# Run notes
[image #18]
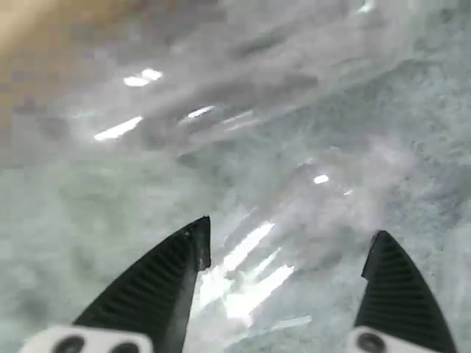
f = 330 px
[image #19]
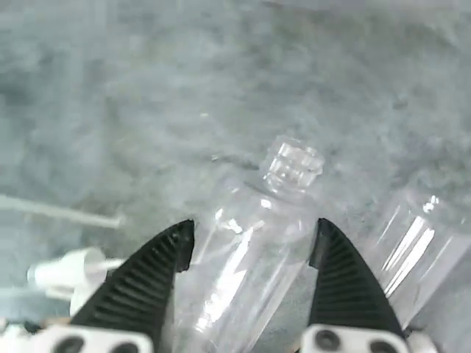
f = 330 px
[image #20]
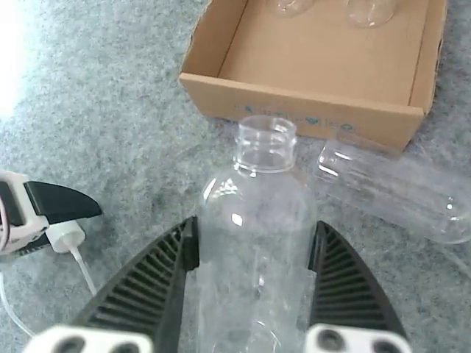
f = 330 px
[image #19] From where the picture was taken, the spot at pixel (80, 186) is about 18 centimeters away.
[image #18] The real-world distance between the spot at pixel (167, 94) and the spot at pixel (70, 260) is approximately 10 centimeters.
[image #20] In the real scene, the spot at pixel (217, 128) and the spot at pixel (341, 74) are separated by 11 centimeters, point to point.
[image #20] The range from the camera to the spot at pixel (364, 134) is 22 centimeters.
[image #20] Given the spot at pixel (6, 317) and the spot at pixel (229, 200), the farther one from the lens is the spot at pixel (6, 317).
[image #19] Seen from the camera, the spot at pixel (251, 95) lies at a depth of 16 centimeters.
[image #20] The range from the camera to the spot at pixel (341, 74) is 26 centimeters.
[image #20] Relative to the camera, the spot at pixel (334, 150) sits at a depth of 24 centimeters.
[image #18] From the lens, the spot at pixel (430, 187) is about 14 centimeters away.
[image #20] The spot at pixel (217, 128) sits 27 centimeters from the camera.
